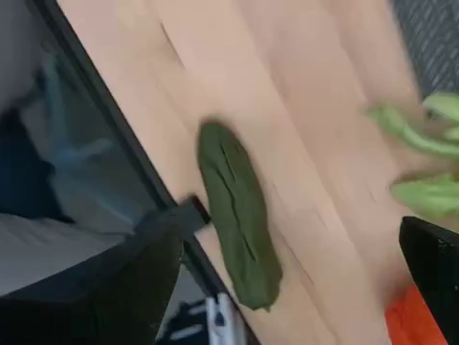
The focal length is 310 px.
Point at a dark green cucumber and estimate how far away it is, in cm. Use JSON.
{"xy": [239, 225], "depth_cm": 20.0}
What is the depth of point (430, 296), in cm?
9.1
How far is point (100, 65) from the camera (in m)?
0.206
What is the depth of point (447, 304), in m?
0.084
